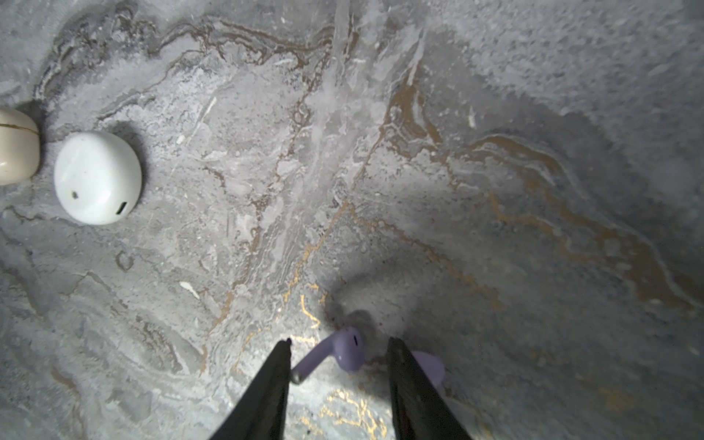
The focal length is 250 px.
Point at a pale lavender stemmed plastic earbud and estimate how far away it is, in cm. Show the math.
Location: (343, 344)
Edge pixels: (301, 360), (363, 346)
Size in pixels = √((363 - 301)² + (360 - 346)²) = 64 px
Actual size ≈ 2.7 cm
Depth = focal length × actual size / size in pixels = 250 × 2.7 / 64 = 10.5 cm
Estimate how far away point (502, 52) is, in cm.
9.7
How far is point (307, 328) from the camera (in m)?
0.117
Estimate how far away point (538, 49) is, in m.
0.094
